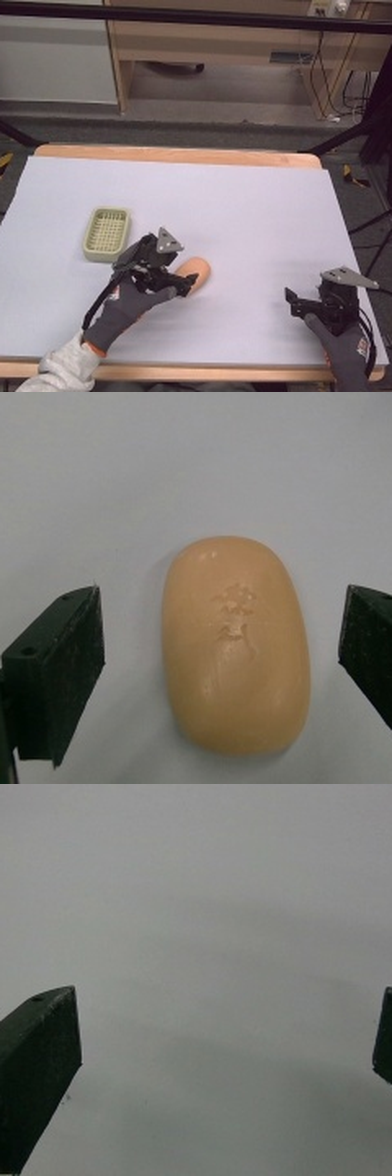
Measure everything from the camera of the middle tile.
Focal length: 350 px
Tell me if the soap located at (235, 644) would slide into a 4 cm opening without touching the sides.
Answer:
no
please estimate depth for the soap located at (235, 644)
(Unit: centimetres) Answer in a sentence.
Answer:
That's 12.9 cm.
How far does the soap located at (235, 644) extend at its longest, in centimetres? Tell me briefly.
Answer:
About 8.7 cm.
